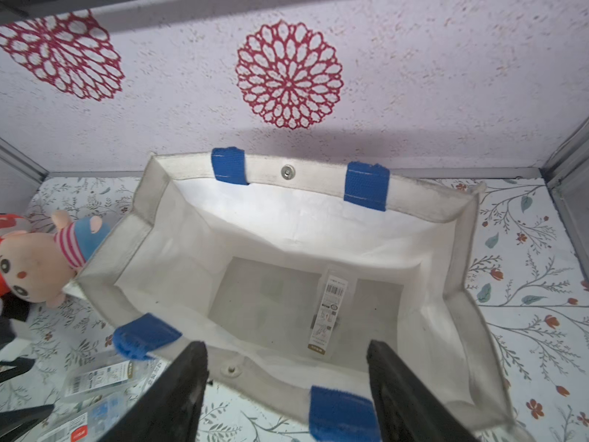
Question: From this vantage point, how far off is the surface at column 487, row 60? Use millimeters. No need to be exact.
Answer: Depth: 333 millimeters.

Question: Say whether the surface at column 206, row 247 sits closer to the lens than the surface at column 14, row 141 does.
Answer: Yep.

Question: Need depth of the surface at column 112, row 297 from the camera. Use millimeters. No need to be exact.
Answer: Depth: 204 millimeters.

